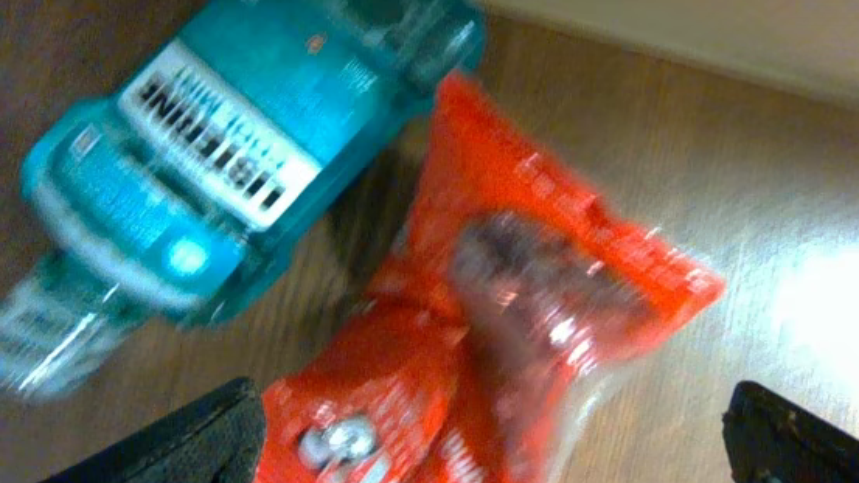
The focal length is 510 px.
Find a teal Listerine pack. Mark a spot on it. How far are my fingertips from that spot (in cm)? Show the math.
Where the fingertips would meet: pixel (491, 407), depth: about 9.5 cm
Teal Listerine pack: pixel (188, 170), depth: about 14.2 cm
Ahead = object depth - fingertip depth = 14.2 - 9.5 = 4.7 cm
Right of the fingertips: about -8.6 cm
Down from the fingertips: about -5.0 cm
Distance = sqrt(ahead^2 + right^2 + down^2) = sqrt(4.7^2 + (-8.6)^2 + (-5.0)^2) = 11.0 cm
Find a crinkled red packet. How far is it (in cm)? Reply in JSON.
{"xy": [530, 292], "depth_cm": 13.8}
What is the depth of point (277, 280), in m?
0.180
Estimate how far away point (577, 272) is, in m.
0.138
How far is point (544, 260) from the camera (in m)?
0.136
